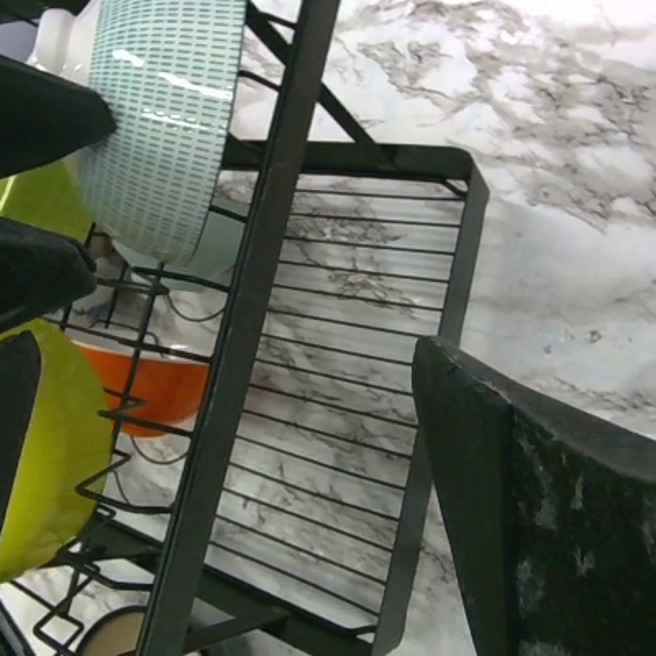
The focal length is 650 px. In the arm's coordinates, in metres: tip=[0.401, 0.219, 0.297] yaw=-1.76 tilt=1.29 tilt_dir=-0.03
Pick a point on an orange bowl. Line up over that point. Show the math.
Orange bowl: pixel (169, 384)
Where the gripper would land: (479, 451)
Error right in the picture ≈ -0.168 m
Error up in the picture ≈ 0.045 m
Picture right, in the arm's axes = (cos(yaw), sin(yaw)) = (cos(-1.76), sin(-1.76)) = (-0.188, -0.982)
Picture up, in the arm's axes = (-sin(yaw), cos(yaw)) = (0.982, -0.188)
Move = error right × picture right + error up × picture up = -0.168 × (-0.188, -0.982) + 0.045 × (0.982, -0.188) = (0.076, 0.157) m
New position = tip + move = (0.401, 0.219) + (0.076, 0.157) = (0.477, 0.376) m
Distance to move = √(0.076² + 0.157²) = 0.174 m
Already lined up (within 0.02 m)? 0.174 ≥ 0.02, so no
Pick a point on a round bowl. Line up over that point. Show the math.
Round bowl: pixel (68, 443)
Where the gripper would land: (479, 451)
Error right in the picture ≈ -0.095 m
Error up in the picture ≈ -0.010 m
Picture right, in the arm's axes = (cos(yaw), sin(yaw)) = (cos(-1.76), sin(-1.76)) = (-0.188, -0.982)
Picture up, in the arm's axes = (-sin(yaw), cos(yaw)) = (0.982, -0.188)
Move = error right × picture right + error up × picture up = -0.095 × (-0.188, -0.982) + (-0.010) × (0.982, -0.188) = (0.008, 0.095) m
New position = tip + move = (0.401, 0.219) + (0.008, 0.095) = (0.409, 0.314) m
Distance to move = √(0.008² + 0.095²) = 0.095 m
Already lined up (within 0.02 m)? 0.095 ≥ 0.02, so no
